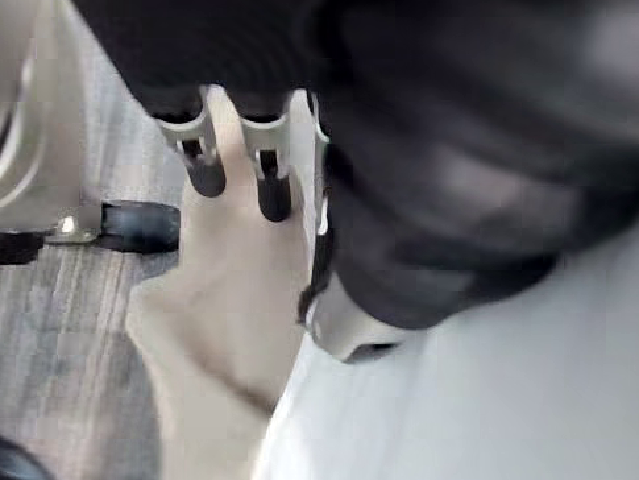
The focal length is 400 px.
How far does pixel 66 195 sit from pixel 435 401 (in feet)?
0.753

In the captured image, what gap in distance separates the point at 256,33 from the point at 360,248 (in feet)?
0.131

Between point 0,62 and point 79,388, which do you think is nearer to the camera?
point 0,62

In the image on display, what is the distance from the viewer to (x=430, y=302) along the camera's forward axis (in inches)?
2.74

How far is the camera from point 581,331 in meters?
0.061

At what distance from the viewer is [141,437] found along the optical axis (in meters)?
0.538

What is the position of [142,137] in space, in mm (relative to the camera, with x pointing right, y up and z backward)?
(-252, 144, -574)

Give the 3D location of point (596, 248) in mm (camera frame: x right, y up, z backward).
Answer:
(44, -1, -63)

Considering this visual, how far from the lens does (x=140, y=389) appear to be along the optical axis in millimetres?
545

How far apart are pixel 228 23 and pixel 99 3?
22 millimetres

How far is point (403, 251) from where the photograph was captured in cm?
6.4

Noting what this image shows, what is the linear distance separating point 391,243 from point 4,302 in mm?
627

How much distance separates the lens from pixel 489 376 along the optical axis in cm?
7.4

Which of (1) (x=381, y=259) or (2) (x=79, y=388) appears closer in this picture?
(1) (x=381, y=259)

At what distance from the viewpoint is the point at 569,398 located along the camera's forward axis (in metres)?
0.060

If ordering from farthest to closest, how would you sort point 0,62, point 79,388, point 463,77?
point 79,388
point 0,62
point 463,77

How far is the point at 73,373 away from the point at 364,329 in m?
0.583

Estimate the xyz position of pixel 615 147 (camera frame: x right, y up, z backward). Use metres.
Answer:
(0.037, 0.012, -0.050)

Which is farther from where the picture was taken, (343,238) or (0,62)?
(0,62)

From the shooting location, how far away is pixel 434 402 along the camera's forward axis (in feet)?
0.276

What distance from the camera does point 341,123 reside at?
0.063 meters

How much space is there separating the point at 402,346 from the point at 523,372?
32 mm

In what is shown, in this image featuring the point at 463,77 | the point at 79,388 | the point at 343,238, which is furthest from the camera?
the point at 79,388
